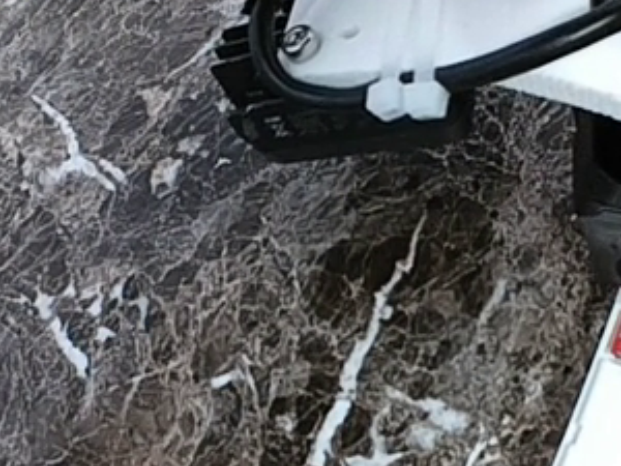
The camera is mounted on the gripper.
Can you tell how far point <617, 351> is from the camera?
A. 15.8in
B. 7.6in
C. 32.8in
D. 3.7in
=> B. 7.6in
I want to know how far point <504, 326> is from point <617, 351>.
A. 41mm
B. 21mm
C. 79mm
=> A. 41mm
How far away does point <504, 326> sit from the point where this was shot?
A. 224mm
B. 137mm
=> A. 224mm
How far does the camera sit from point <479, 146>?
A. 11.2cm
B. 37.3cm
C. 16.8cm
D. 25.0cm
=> D. 25.0cm
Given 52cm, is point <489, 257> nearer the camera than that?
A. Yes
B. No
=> A. Yes
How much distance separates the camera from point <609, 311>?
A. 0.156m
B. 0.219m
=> B. 0.219m
